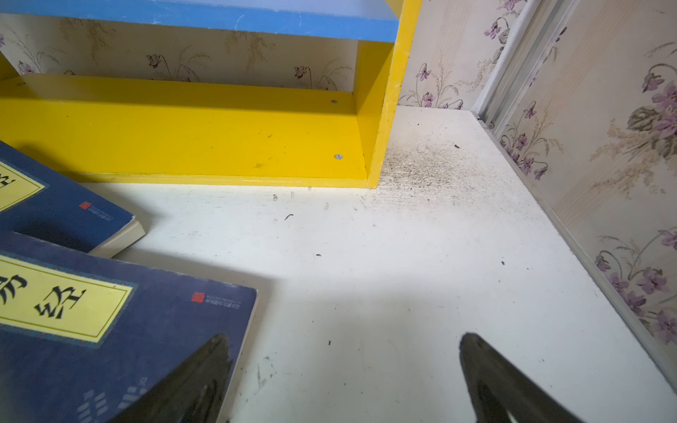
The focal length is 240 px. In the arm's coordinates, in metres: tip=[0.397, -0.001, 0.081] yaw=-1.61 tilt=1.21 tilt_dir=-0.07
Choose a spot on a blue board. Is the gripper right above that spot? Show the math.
Blue board: at (355, 19)
Where the gripper would land: (332, 381)
Offset right in the image ~ 0.004 m
Offset up in the image ~ 0.166 m
Image right, in the arm's axes = (cos(yaw), sin(yaw)) = (cos(-1.61), sin(-1.61)) = (-0.039, -0.999)
Image up, in the arm's axes = (-sin(yaw), cos(yaw)) = (0.999, -0.039)
Move = offset right * image right + offset up * image up = 0.004 * (-0.039, -0.999) + 0.166 * (0.999, -0.039) = (0.166, -0.010) m
Target = tip + move = (0.397, -0.001) + (0.166, -0.010) = (0.563, -0.011) m
Distance to move = sqrt(0.166**2 + (-0.010)**2) = 0.166 m
Lined up (within 0.02 m)? 0.166 >= 0.02, so no
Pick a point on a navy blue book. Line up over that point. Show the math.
Navy blue book: at (81, 213)
Where the gripper would land: (332, 381)
Offset right in the image ~ -0.202 m
Offset up in the image ~ 0.099 m
Image right, in the arm's axes = (cos(yaw), sin(yaw)) = (cos(-1.61), sin(-1.61)) = (-0.039, -0.999)
Image up, in the arm's axes = (-sin(yaw), cos(yaw)) = (0.999, -0.039)
Move = offset right * image right + offset up * image up = -0.202 * (-0.039, -0.999) + 0.099 * (0.999, -0.039) = (0.107, 0.198) m
Target = tip + move = (0.397, -0.001) + (0.107, 0.198) = (0.504, 0.197) m
Distance to move = sqrt(0.107**2 + 0.198**2) = 0.225 m
Lined up before the move (within 0.02 m)? 0.225 >= 0.02, so no
